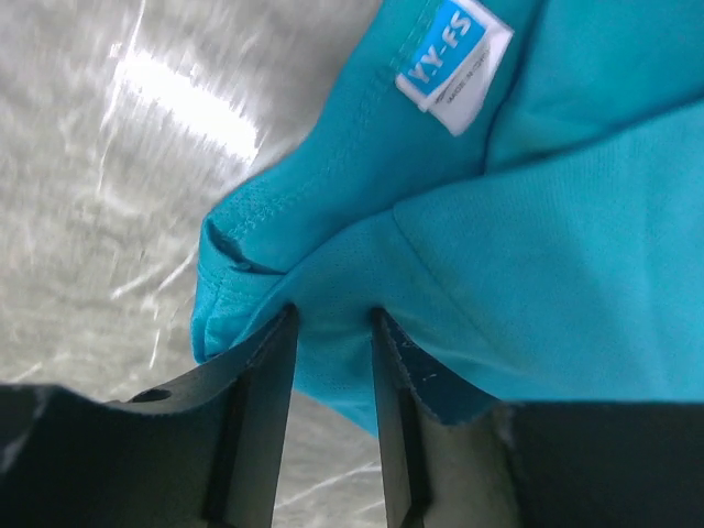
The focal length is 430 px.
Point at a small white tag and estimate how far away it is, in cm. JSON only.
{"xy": [448, 77], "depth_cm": 11.0}
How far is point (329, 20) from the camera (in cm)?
10.5
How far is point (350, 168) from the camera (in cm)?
12.2
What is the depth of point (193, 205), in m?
0.130
